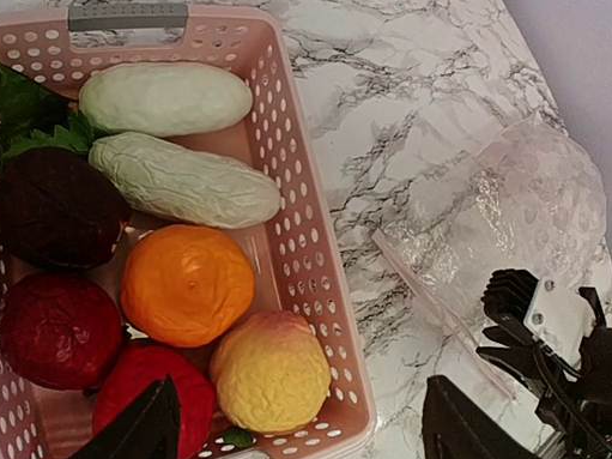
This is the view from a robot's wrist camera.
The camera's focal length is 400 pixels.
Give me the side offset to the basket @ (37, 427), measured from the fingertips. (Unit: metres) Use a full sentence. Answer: To line the gripper up with the basket @ (37, 427), it needs to move 0.167 metres to the left.
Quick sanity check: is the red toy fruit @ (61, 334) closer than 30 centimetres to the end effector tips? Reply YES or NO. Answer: YES.
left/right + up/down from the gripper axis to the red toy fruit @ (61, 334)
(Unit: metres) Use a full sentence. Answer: In the gripper frame, pointing the fingers straight at the red toy fruit @ (61, 334) calls for a shift of 0.119 metres to the left and 0.051 metres down.
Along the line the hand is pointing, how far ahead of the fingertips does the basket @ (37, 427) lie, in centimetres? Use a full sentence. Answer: Looking down the gripper's axis, the fingertips are behind the basket @ (37, 427) by 4.8 centimetres.
